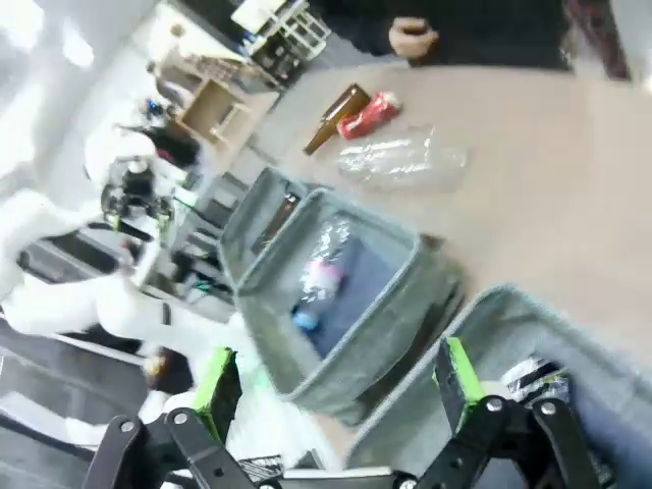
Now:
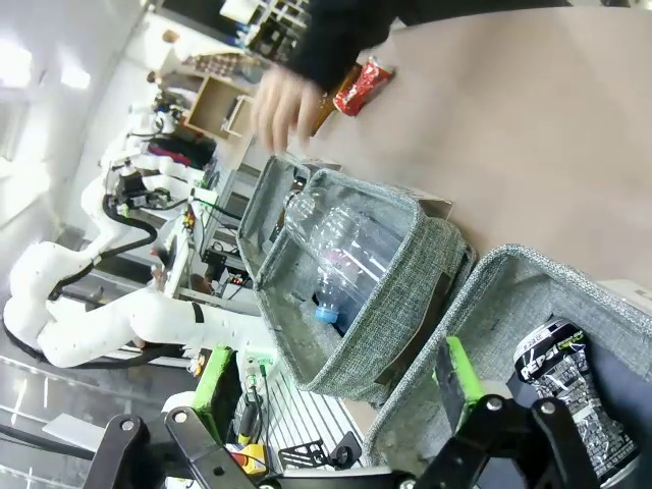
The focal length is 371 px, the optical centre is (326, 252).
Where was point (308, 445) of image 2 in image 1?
[266, 458]
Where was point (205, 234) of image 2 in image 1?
[178, 235]
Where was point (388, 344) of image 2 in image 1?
[373, 364]
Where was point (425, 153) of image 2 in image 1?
[424, 188]
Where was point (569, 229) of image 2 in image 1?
[557, 277]
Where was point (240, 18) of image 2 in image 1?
[249, 27]
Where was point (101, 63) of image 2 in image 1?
[107, 44]
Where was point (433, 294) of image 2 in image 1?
[422, 322]
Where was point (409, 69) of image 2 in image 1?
[417, 108]
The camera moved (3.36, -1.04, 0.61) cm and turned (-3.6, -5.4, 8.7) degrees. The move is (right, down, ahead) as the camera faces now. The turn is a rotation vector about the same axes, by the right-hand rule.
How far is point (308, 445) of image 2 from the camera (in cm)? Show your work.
Match in image 1: (266, 458)
Lens distortion: too large to triangulate
Estimated depth ≈ 61.9 cm
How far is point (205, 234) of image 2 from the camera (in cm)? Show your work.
Match in image 1: (178, 235)
Lens distortion: too large to triangulate
Estimated depth ≈ 224.2 cm
